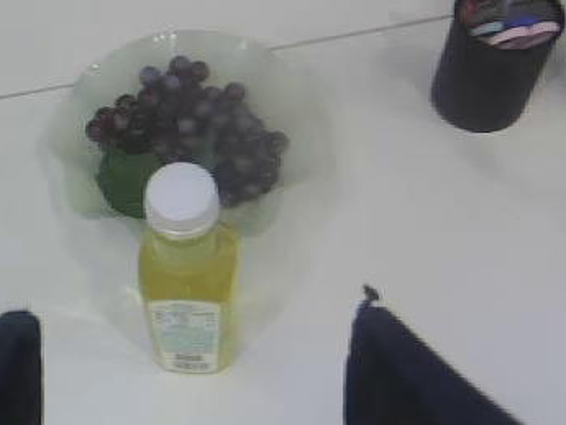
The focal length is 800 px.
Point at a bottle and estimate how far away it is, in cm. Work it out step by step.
Location: (187, 255)
Edges: (140, 268), (235, 268)
Apparent span = 235 - 140 = 95 px
Physical span ≈ 5.8 cm
Distance from the camera = focal length · physical span / apparent span = 800 · 5.8 / 95 = 48.8 cm
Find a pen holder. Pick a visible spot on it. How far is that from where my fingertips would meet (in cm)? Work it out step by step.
Where the fingertips would meet: at (194, 365), depth ≈ 12.0 cm
Pen holder: at (483, 86), depth ≈ 64.1 cm
Forward = object depth - fingertip depth = 64.1 - 12.0 = 52.1 cm
Right of the fingertips ≈ 23.8 cm
Down from the fingertips ≈ -8.4 cm
Straight-line distance = √(forward² + right² + down²) = √(52.1² + 23.8² + (-8.4)²) = 57.9 cm
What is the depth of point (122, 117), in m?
0.636
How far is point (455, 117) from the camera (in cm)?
68.7
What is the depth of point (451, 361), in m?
0.577
